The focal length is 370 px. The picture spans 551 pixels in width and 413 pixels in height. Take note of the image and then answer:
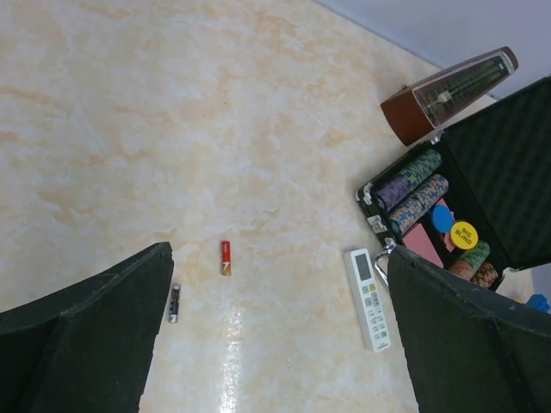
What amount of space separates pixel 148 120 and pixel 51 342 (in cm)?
42.8

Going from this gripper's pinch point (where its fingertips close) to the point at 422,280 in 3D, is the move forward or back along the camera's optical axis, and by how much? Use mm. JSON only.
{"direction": "back", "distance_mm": 28}

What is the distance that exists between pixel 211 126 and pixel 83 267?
9.27 inches

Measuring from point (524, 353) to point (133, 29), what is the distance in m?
0.535

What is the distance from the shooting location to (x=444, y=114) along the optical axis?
61.8 cm

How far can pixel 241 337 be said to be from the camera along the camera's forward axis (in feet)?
1.513

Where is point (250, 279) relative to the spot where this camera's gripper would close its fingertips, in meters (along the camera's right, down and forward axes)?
(-0.033, 0.075, 0.335)

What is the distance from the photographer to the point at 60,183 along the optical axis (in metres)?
0.401

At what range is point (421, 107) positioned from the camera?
24.70 inches

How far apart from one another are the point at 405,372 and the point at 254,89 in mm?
492

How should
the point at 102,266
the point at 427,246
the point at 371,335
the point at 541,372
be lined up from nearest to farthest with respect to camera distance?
the point at 541,372 < the point at 102,266 < the point at 371,335 < the point at 427,246

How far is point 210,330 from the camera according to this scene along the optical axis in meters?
0.445

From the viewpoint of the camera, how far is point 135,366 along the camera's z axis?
0.423ft

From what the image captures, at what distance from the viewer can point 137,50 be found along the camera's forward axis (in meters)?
0.476

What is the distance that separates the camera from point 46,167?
39.9 cm

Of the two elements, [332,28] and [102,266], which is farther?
[332,28]

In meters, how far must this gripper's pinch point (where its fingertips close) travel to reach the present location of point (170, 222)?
0.327

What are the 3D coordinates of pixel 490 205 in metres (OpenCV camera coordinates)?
(0.396, -0.002, 0.681)

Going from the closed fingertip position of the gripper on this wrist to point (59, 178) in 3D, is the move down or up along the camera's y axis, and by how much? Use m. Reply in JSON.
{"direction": "up", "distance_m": 0.050}

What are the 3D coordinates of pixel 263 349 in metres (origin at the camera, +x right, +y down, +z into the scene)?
(-0.015, 0.182, 0.472)

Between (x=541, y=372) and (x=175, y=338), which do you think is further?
(x=175, y=338)

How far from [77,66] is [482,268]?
70.0 centimetres

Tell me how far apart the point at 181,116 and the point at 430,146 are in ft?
1.439

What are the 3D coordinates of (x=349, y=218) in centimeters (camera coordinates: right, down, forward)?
(11.7, 2.0, 58.6)

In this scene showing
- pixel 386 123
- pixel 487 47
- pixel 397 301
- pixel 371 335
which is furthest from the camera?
pixel 487 47

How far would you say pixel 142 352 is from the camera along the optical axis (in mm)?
135

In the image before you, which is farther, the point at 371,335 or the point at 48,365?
the point at 371,335
